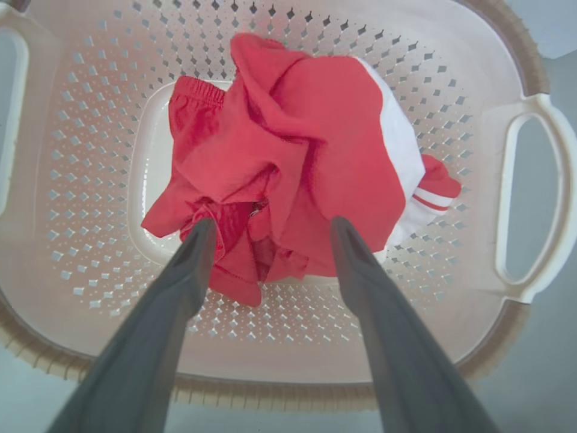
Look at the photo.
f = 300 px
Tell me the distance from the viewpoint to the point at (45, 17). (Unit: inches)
5.8 in.
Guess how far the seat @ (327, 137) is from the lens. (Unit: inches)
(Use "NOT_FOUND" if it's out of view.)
NOT_FOUND
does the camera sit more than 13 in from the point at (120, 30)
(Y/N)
N.
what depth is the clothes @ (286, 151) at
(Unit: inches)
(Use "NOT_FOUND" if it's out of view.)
5.9 in.
